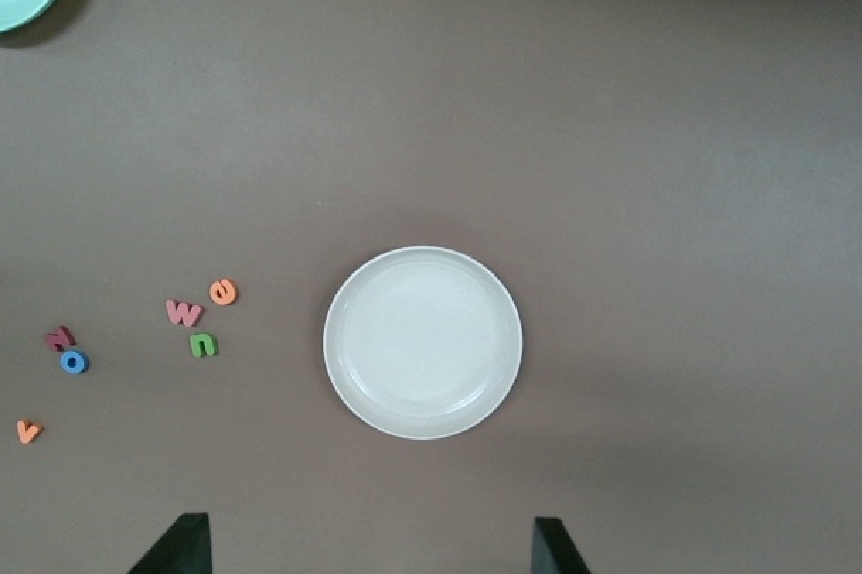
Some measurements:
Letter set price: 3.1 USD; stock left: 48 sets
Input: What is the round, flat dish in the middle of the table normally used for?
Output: It is a plate, normally used for serving and eating food.
Input: How far is the beige plate at pixel (422,344) from the end of the gripper fingers? In inches, please. Roughly is fine.
Output: 16
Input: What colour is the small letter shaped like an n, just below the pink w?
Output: The letter n is green.
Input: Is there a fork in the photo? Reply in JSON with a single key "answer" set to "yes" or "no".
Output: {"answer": "no"}
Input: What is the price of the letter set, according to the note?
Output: The letter set costs 3.1 USD.
